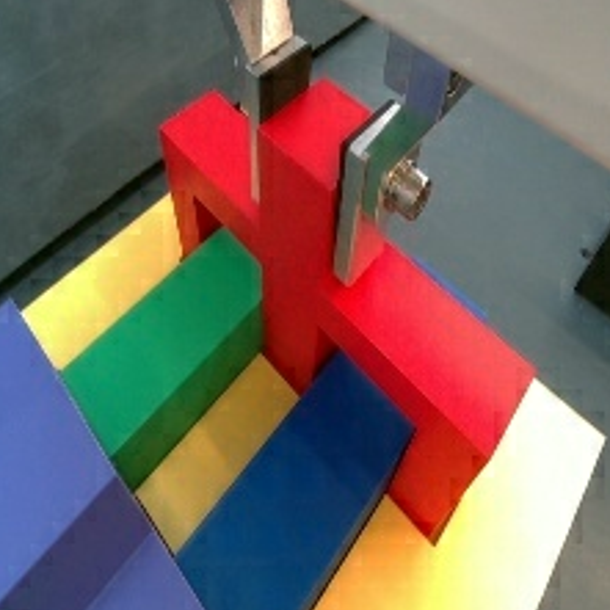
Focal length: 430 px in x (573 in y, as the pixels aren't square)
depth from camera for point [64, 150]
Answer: 11.5 inches
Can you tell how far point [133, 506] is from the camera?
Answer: 4.3 inches
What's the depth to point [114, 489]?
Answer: 3.9 inches
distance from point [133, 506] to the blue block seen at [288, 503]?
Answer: 2.1 inches
